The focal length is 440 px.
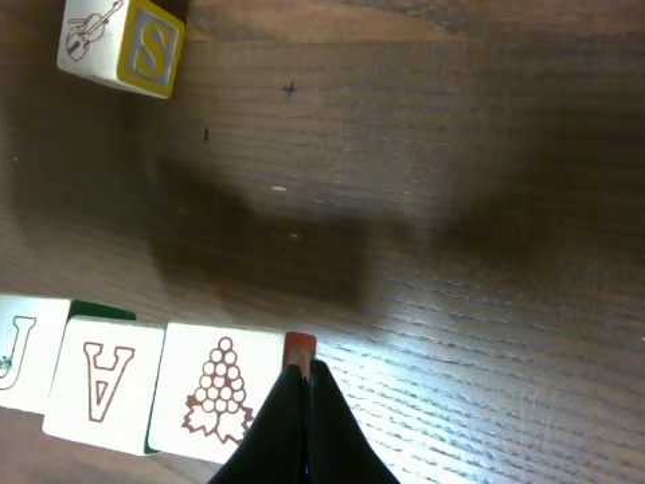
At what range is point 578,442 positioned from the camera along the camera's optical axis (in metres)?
0.129

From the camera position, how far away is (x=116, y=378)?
0.100 m

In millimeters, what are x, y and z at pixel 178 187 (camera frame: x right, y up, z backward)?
(-58, 22, -171)

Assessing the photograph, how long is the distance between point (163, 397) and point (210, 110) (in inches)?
4.32

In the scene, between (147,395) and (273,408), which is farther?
(147,395)

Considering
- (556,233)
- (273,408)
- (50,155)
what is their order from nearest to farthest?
(273,408) → (556,233) → (50,155)

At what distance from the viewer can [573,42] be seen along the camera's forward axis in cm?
12.5

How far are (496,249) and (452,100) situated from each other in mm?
47

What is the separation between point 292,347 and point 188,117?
11.2 centimetres

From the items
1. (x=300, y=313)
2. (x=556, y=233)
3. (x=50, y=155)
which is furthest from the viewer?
(x=50, y=155)

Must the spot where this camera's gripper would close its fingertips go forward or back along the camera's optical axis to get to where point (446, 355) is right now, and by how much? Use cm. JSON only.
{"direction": "forward", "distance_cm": 4.5}

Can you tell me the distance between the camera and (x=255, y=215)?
160 millimetres

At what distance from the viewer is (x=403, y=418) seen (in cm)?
14.5

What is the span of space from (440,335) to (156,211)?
0.390ft

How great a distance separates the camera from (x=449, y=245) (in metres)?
0.138

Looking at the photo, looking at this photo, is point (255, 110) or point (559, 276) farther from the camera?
point (255, 110)

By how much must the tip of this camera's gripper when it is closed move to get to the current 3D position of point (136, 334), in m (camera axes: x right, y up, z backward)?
(-0.038, 0.012, -0.008)

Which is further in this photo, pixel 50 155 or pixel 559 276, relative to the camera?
pixel 50 155

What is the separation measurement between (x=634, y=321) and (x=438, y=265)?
0.053m

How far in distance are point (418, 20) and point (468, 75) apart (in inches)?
0.94

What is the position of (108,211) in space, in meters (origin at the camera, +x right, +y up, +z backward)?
(-0.094, 0.013, -0.185)

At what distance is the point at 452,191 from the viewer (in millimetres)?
137

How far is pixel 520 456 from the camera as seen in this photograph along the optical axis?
134 mm

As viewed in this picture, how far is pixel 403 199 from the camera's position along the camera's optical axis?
0.466 ft

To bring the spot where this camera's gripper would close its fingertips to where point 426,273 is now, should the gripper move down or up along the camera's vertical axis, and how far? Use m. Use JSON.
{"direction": "up", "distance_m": 0.024}

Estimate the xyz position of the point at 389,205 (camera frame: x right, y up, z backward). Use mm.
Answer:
(21, 12, -144)

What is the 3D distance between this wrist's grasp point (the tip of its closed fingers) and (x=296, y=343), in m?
0.012
